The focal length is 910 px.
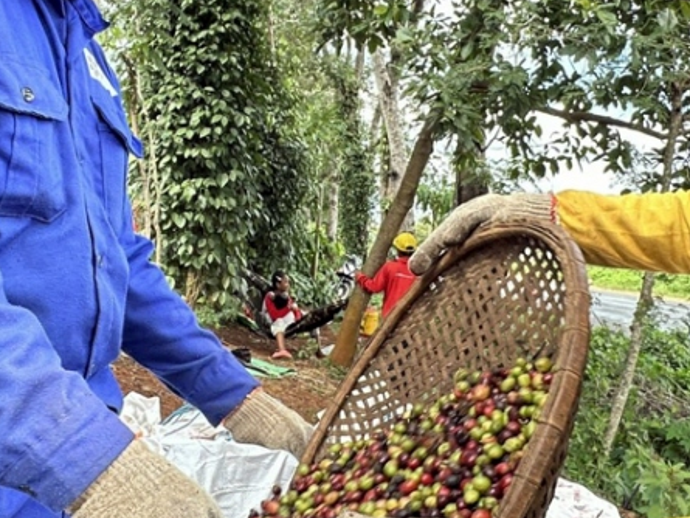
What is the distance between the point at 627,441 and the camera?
19.1 feet

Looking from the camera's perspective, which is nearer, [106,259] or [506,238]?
[106,259]

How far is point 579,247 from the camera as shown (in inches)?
71.0

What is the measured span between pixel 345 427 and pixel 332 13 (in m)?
4.78

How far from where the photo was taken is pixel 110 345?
158 centimetres

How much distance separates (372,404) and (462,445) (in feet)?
1.43

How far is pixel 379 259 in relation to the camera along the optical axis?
8126 mm

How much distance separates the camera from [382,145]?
1213 cm

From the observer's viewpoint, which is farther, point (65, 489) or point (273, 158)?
point (273, 158)

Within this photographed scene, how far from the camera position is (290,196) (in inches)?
395

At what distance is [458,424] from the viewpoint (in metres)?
1.69

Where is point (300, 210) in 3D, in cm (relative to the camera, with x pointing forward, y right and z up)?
(1030, -52, 56)

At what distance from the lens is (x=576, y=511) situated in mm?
2394

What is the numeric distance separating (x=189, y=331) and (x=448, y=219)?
618 millimetres

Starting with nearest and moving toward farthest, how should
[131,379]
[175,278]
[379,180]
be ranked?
[131,379] < [175,278] < [379,180]

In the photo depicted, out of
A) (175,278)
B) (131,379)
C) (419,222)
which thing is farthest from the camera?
(419,222)

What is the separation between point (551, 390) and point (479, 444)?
19 cm

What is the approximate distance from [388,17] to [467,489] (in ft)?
15.7

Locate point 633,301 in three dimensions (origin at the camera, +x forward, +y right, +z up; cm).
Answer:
(2263, 703, -100)

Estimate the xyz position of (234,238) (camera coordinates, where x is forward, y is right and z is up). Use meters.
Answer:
(8.90, -1.08, 0.21)

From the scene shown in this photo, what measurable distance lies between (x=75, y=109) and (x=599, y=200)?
1.06m

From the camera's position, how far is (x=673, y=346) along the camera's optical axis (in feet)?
32.5

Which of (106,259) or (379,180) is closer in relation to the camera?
(106,259)
